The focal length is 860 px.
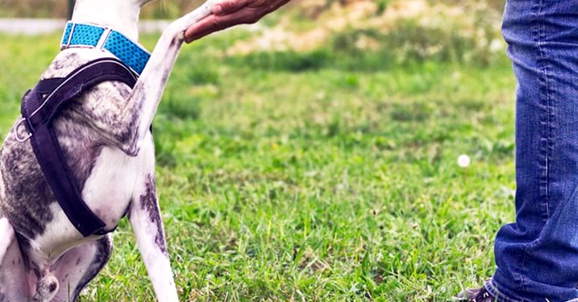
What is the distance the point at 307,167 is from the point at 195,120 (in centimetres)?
143

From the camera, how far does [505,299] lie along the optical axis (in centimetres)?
212

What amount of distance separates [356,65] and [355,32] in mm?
762

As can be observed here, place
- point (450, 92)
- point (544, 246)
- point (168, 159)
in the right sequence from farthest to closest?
point (450, 92), point (168, 159), point (544, 246)

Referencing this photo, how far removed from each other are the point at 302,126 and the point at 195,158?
3.27 feet

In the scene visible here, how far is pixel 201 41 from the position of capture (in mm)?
8712

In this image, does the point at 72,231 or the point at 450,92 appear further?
the point at 450,92

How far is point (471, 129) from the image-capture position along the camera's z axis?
16.0ft

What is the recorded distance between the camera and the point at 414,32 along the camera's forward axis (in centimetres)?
798

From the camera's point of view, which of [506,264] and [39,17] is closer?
[506,264]

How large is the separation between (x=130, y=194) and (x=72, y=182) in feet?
0.48

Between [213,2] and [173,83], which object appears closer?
[213,2]

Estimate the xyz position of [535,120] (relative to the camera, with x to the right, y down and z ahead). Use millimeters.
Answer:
(575, -72, 2015)

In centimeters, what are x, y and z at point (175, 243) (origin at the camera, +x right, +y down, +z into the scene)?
(-39, 32, 294)

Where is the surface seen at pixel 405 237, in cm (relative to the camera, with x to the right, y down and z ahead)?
(39, 29, 289)

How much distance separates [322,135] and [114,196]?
2.74 meters

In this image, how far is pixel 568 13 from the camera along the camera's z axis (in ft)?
6.49

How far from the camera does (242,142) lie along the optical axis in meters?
4.54

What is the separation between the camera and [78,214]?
2106 mm

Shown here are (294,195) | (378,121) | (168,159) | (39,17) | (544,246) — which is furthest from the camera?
(39,17)

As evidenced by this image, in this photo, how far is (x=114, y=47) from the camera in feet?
7.04

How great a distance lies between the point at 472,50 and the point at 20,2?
929 centimetres

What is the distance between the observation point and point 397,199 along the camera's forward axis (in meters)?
3.41
